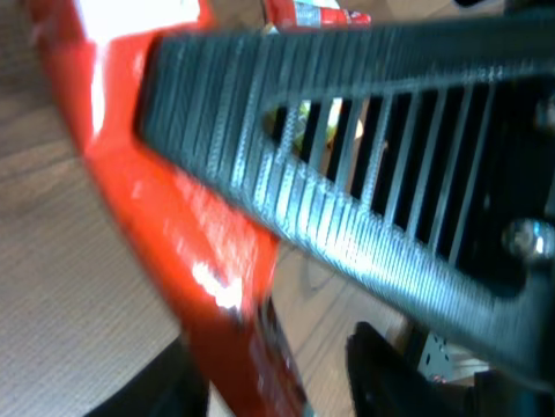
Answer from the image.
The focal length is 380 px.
The difference in camera distance, pixel (339, 286) minus pixel (58, 126), is 0.169m.
The difference in camera distance, pixel (6, 45) minus pixel (330, 95), is 0.201m.
The blurred packet at (164, 209) has a depth from the camera of 0.054m.
